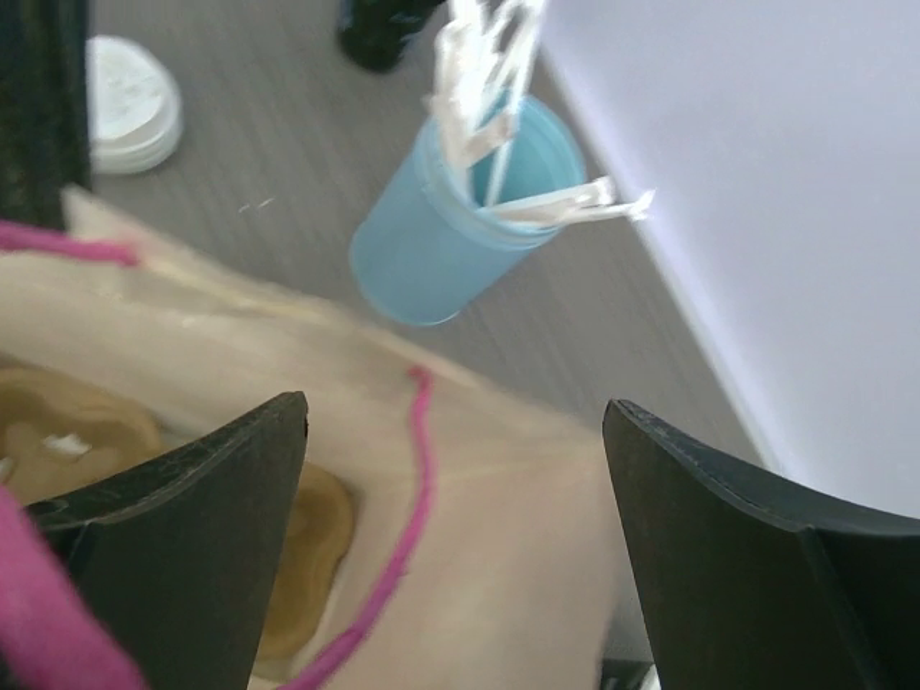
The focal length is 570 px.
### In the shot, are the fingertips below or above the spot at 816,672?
Above.

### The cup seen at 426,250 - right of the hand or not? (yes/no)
No.

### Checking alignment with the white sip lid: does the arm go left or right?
left

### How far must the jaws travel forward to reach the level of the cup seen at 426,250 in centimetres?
19.2

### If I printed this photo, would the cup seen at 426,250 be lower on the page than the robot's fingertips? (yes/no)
No.

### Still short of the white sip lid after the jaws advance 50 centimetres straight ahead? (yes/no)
No.

